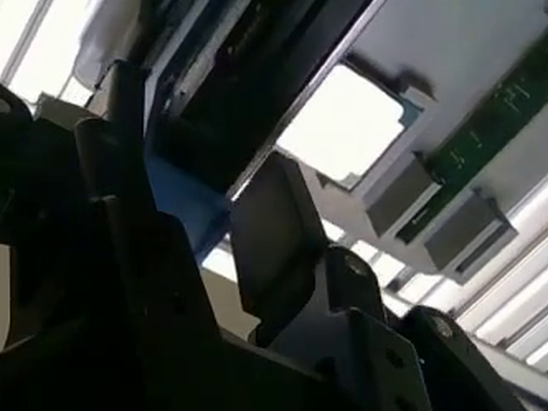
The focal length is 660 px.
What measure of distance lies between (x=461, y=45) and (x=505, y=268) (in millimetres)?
130

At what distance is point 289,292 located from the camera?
0.123 metres

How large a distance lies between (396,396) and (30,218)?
61mm

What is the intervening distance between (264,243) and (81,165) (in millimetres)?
48

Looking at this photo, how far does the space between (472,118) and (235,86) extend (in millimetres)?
197

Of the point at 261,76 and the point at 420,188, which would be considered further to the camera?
the point at 420,188

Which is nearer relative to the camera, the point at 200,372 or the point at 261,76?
the point at 200,372

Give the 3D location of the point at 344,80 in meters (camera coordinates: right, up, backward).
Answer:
(0.028, 0.050, -0.267)

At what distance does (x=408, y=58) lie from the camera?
0.272 metres

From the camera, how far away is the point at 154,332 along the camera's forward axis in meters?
0.077

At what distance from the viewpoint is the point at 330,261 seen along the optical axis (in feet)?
0.403

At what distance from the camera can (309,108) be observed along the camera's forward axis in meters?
0.269

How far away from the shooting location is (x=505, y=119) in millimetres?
283

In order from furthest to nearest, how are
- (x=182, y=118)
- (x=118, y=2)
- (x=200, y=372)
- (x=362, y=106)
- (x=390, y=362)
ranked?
(x=362, y=106) > (x=118, y=2) > (x=182, y=118) > (x=390, y=362) > (x=200, y=372)

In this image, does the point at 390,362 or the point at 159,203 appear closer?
the point at 390,362

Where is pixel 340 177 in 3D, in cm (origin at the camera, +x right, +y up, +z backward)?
(2.8, 1.2, -29.1)

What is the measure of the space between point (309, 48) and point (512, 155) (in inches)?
8.49

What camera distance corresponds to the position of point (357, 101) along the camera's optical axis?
0.272 meters

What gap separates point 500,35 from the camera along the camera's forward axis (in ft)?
0.893

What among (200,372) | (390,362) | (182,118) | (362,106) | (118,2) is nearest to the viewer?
(200,372)

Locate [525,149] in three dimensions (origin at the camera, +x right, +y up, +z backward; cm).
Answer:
(10.8, 2.5, -30.3)

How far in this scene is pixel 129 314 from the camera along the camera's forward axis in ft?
0.255
